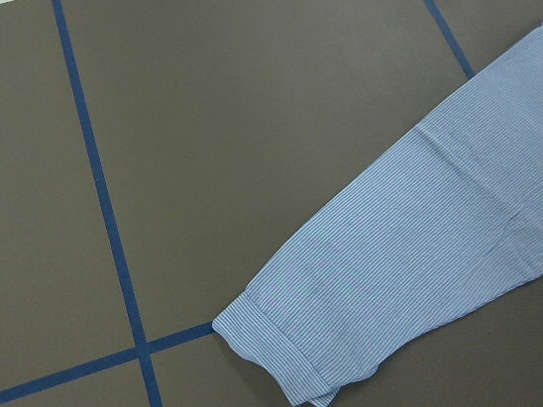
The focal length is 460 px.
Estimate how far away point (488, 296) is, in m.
0.411
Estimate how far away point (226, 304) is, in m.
0.407
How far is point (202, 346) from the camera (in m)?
0.395
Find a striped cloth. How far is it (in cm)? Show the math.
Location: (434, 234)
Opposite edges: (368, 167), (487, 301)
Size in the image = √((487 - 368)² + (301 - 167)²) = 179 px
True size ≈ 15.9 cm
Distance from the camera = focal length × true size / size in the image = 460 × 15.9 / 179 = 40.9 cm
